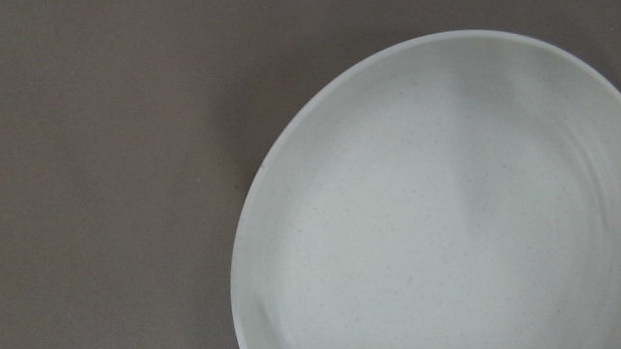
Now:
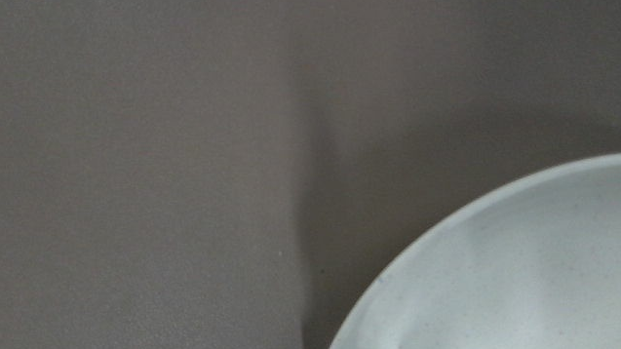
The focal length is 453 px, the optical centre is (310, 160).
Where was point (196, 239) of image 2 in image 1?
[117, 183]
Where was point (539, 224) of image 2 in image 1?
[377, 109]
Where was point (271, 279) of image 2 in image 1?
[188, 202]
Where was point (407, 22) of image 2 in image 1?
out of view
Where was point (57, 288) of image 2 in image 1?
[1, 254]
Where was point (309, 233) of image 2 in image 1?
[210, 158]
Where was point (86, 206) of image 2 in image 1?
[13, 176]
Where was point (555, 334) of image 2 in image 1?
[410, 191]
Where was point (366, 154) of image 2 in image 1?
[241, 86]
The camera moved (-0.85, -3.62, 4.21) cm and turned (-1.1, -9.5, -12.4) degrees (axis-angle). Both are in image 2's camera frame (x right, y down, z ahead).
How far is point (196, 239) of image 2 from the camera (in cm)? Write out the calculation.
In image 1: (117, 183)
Lens distortion: small
Without the rotation = (117, 183) rotated by (1.1, 9.5, 12.4) degrees = (201, 141)
Shift in y = 141 − 239 = -98 px
Pixels from centre = 141 − 160 = -19 px
Depth = (focal length × move down − pixels from centre × move ahead) ÷ shift = (453 × (-3.62) − (-19) × 4.21) ÷ (-98) = (-1639.86 − (-79.99)) ÷ (-98) = -1559.87 ÷ (-98) = 15.9 cm
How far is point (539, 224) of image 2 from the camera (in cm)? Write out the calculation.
In image 1: (377, 109)
Lens distortion: small
Without the rotation = (377, 109) rotated by (1.1, 9.5, 12.4) degrees = (467, 123)
Shift in y = 123 − 224 = -101 px
Pixels from centre = 123 − 160 = -37 px
Depth = (focal length × move down − pixels from centre × move ahead) ÷ shift = (453 × (-3.62) − (-37) × 4.21) ÷ (-101) = (-1639.86 − (-155.77)) ÷ (-101) = -1484.09 ÷ (-101) = 14.7 cm
